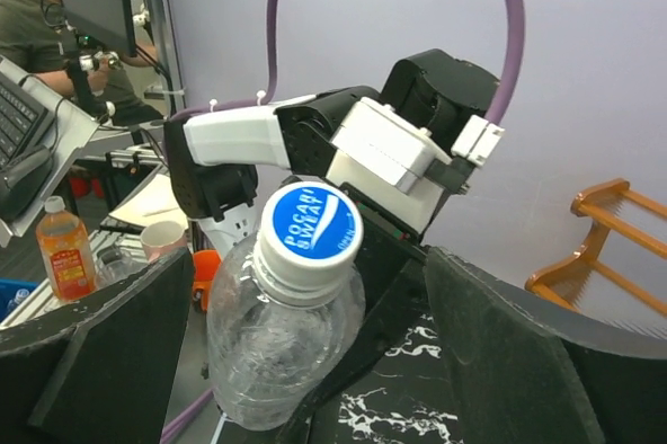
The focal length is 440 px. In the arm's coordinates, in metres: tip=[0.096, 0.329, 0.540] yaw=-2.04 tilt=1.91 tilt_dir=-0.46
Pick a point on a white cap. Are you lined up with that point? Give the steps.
White cap: pixel (310, 236)
Spot straight below the gripper: (303, 374)
Gap right in the image ≈ 0.001 m
Gap up in the image ≈ -0.020 m (measured in the arm's xy plane; from this camera angle, the point appears above the landing spot)
Image right, in the arm's axes = (cos(yaw), sin(yaw)) = (cos(-2.04), sin(-2.04)) = (-0.452, -0.892)
Image up, in the arm's axes = (-sin(yaw), cos(yaw)) = (0.892, -0.452)
Move = gap right · image right + gap up · image up = 0.001 · (-0.452, -0.892) + (-0.020) · (0.892, -0.452) = (-0.018, 0.008) m
Goal = tip + move = (0.096, 0.329) + (-0.018, 0.008) = (0.078, 0.337) m
Length of the move = √((-0.018)² + 0.008²) = 0.01970 m
Lined up (within 0.02 m)? 0.01970 < 0.02, so yes
